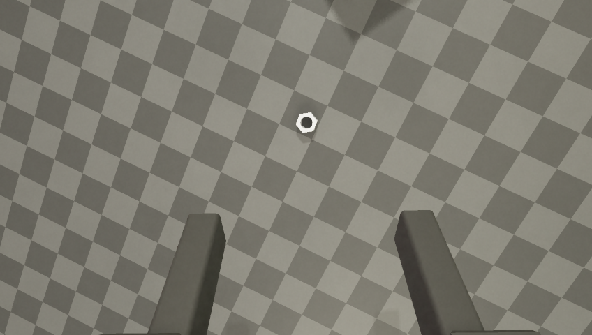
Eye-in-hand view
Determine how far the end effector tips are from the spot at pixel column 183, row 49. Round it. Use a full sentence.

The gap between the jaw tips and the spot at pixel column 183, row 49 is about 5 inches.

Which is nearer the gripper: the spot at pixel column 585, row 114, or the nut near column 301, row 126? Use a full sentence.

Relative to the fingertips, the closer of the spot at pixel column 585, row 114 and the nut near column 301, row 126 is the nut near column 301, row 126.

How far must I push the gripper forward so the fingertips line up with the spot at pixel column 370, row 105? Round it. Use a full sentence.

Moving straight along its axis, the tool tip reaches the level of the spot at pixel column 370, row 105 after 3 inches.

